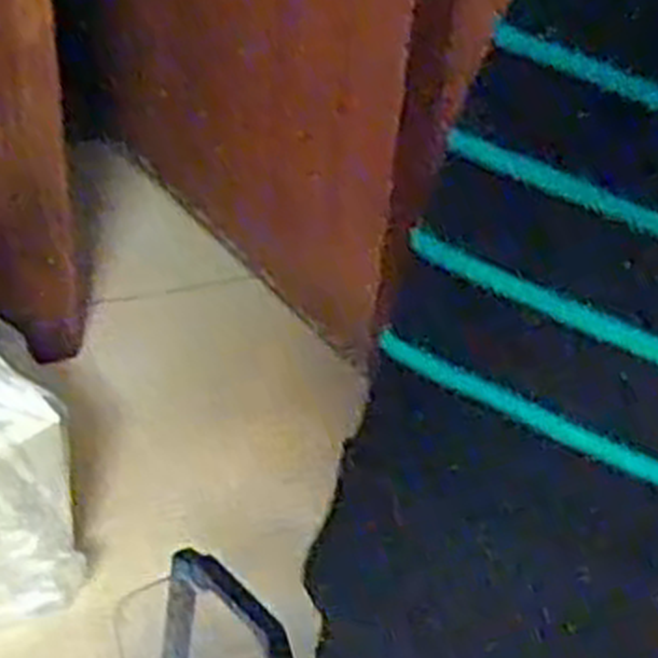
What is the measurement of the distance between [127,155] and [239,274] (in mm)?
97

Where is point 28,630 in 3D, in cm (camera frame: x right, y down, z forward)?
(-12.5, 12.6, 49.2)

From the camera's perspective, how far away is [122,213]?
0.720m

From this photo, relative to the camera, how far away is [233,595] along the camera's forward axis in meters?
0.321

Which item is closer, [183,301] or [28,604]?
[28,604]

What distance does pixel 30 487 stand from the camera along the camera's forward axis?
45.7cm

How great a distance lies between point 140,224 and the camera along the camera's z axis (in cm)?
72.2

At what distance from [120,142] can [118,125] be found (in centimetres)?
1.1

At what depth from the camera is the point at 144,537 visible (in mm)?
539

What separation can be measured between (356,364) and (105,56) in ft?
0.699

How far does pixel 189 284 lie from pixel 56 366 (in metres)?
0.107

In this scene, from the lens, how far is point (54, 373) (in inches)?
25.06

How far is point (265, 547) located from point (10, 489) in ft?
0.425

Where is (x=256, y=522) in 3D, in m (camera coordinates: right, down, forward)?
(-0.033, 0.089, 0.551)

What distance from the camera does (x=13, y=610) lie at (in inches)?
18.67

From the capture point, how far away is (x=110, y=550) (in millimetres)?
530

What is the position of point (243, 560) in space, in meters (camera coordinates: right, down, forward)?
(-0.038, 0.103, 0.530)

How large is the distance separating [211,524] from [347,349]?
10.9 centimetres

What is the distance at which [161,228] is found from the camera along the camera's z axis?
2.378ft
